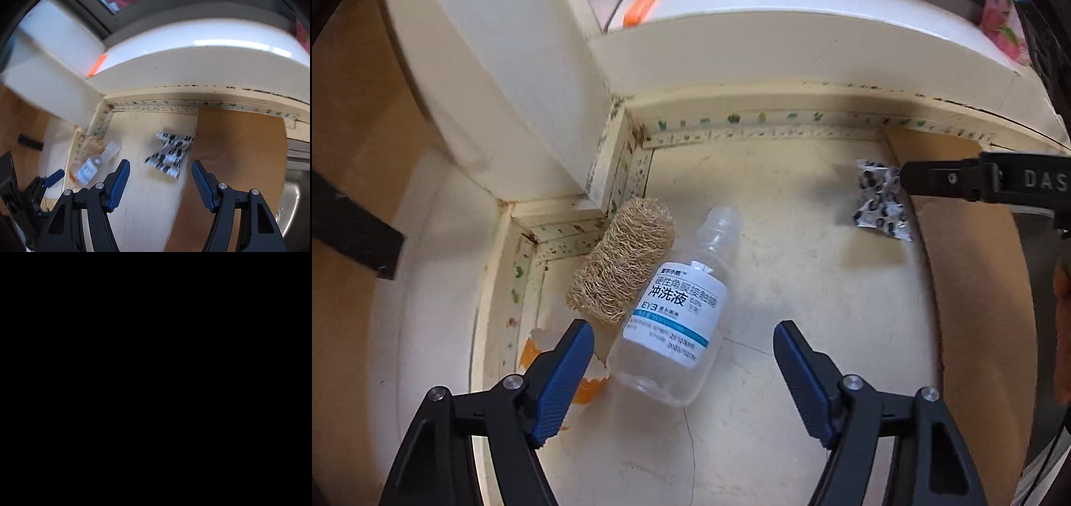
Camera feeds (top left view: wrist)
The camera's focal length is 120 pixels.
> what is distance of the wrapper located at (168, 153) to the camera
18.1 cm from the camera.
> what is distance of the bottle located at (93, 165) to the camera
21.2 cm from the camera.
> what is distance of the wooden board located at (232, 155) to the camera
15.3 cm from the camera.
> what is distance of the spot at (136, 49) to the camera
16.6 cm from the camera.
> what is distance of the spot at (113, 224) to the camera
20.3 cm from the camera.
> what is distance of the spot at (95, 135) to the camera
28.7 cm from the camera.
